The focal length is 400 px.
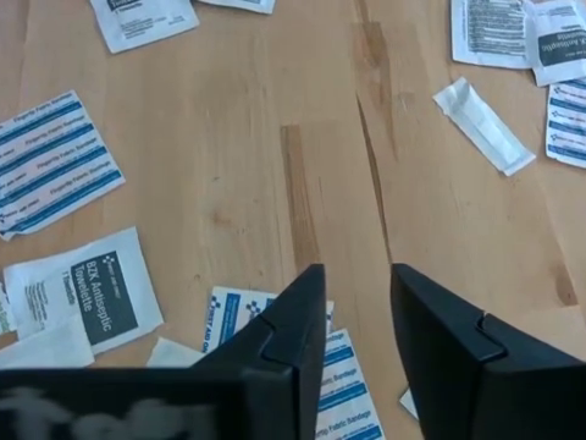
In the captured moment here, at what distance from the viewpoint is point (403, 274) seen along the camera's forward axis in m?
0.10

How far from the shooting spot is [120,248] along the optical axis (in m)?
0.19

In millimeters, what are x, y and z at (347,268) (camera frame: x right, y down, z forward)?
(25, 22, 183)

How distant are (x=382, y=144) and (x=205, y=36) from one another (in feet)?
0.38

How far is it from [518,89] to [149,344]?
0.23 meters

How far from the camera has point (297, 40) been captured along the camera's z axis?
0.737 feet

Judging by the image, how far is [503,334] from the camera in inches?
2.54

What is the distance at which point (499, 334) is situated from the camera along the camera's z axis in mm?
64

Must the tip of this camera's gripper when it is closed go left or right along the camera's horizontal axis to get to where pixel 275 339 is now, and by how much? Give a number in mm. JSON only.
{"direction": "left", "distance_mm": 23}

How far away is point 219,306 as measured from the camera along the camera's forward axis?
17.9 cm

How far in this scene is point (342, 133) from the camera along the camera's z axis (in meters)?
0.20

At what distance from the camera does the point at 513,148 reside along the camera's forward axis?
0.20 m

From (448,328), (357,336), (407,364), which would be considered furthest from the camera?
(357,336)

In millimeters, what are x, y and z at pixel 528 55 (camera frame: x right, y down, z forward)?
(137, -96, 218)

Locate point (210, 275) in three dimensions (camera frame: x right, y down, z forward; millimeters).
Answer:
(-36, 25, 183)

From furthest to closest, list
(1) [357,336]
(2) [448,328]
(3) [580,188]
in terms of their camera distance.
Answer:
(3) [580,188] → (1) [357,336] → (2) [448,328]

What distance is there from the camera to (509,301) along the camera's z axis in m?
0.18

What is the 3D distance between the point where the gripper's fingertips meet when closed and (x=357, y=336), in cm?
7.3

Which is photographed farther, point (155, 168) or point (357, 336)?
point (155, 168)

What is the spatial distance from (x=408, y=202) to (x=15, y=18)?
0.23 meters

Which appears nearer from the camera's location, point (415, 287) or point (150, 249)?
point (415, 287)

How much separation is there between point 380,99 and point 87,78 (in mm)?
155

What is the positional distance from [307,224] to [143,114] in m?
0.10

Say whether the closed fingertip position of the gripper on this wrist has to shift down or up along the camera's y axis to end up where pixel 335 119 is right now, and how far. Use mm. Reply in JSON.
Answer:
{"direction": "up", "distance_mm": 71}

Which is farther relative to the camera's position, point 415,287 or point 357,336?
point 357,336

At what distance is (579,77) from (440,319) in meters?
0.22

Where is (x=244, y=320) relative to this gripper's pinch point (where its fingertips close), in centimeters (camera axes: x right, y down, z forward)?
(-4.1, 2.6, 6.8)
